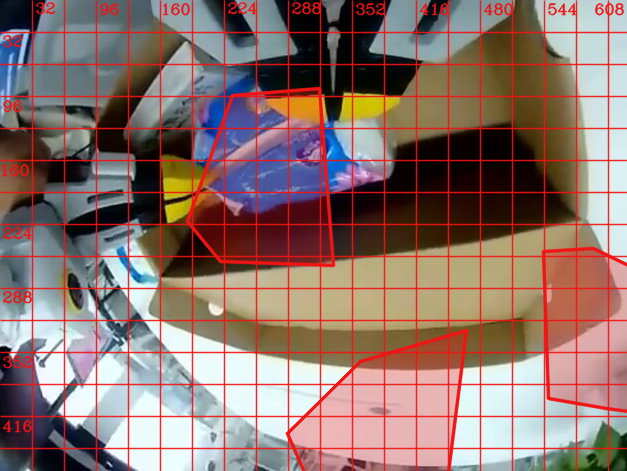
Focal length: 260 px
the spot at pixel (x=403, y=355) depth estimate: 20.4 cm
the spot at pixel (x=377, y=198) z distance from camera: 14.3 cm
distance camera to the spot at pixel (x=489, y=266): 9.5 cm
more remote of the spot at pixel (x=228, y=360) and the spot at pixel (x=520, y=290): the spot at pixel (x=228, y=360)
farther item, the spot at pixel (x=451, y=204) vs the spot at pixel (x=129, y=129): the spot at pixel (x=129, y=129)
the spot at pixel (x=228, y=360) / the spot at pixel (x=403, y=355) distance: 41.2 cm
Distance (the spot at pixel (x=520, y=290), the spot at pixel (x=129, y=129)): 31.4 cm
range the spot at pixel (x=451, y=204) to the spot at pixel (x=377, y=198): 4.7 cm
